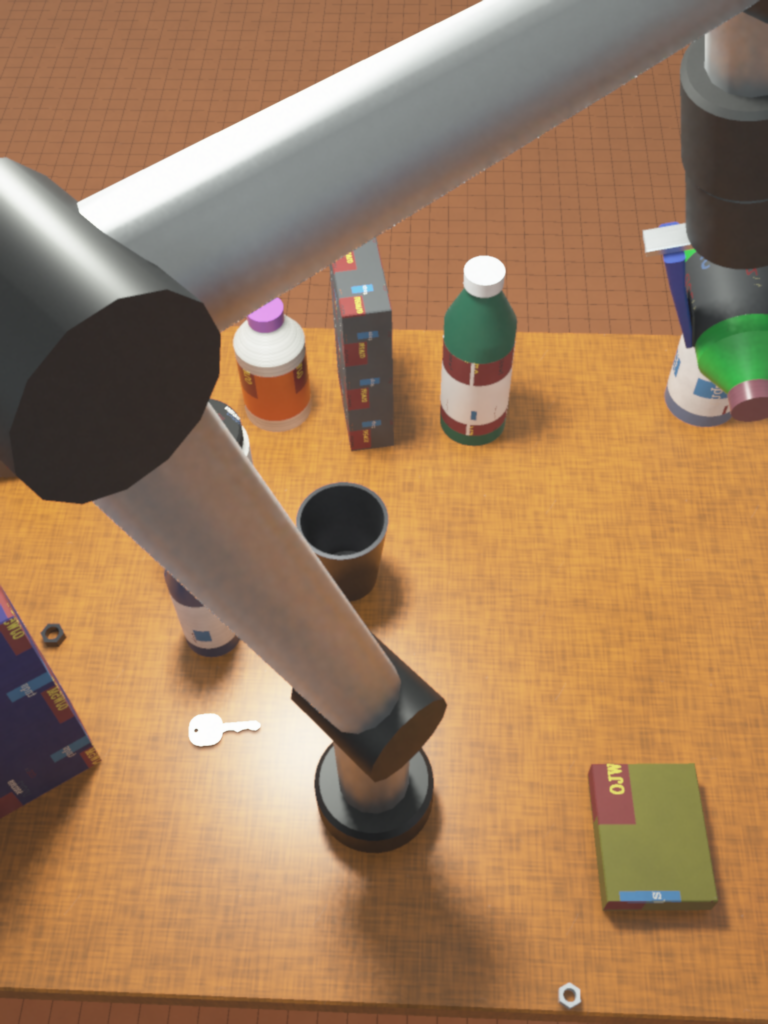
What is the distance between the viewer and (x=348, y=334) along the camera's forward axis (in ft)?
2.715

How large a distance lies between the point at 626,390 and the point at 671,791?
37.6cm

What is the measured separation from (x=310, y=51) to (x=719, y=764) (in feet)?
6.321

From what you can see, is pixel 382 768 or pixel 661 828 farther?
pixel 661 828

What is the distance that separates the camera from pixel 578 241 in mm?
1962

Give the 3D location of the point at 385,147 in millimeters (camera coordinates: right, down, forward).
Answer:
(0, -105, 319)

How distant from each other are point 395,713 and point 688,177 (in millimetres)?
328

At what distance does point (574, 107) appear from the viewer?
38.0 cm

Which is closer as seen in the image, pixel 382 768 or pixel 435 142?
pixel 435 142

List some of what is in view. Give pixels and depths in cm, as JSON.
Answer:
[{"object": "box", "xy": [364, 346], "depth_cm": 84.1}, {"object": "bottle", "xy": [731, 332], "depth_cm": 68.7}]

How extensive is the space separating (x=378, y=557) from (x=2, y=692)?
11.32 inches

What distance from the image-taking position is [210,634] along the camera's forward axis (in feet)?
2.658

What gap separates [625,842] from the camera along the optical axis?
73.4 cm

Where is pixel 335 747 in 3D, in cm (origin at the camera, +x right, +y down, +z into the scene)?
(-3.0, 14.4, 67.6)

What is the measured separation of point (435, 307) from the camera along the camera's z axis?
1877mm

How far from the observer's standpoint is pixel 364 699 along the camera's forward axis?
0.564 meters

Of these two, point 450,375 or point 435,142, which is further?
point 450,375

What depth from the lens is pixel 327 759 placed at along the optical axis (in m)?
0.756
